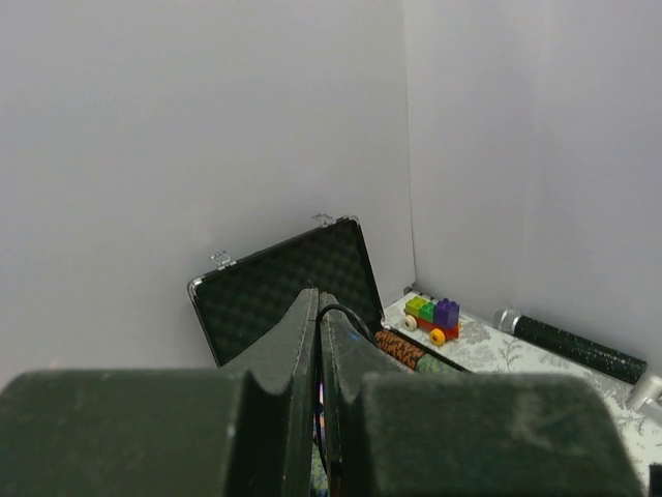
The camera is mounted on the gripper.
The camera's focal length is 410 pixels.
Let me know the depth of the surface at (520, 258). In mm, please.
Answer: 691 millimeters.
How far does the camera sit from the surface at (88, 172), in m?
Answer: 0.467 meters.
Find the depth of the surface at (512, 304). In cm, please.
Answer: 74.3 centimeters.
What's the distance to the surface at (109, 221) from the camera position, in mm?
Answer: 494 millimeters.
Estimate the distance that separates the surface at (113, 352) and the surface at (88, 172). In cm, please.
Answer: 23.6 centimeters.
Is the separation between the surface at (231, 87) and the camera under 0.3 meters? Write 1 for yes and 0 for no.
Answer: 0
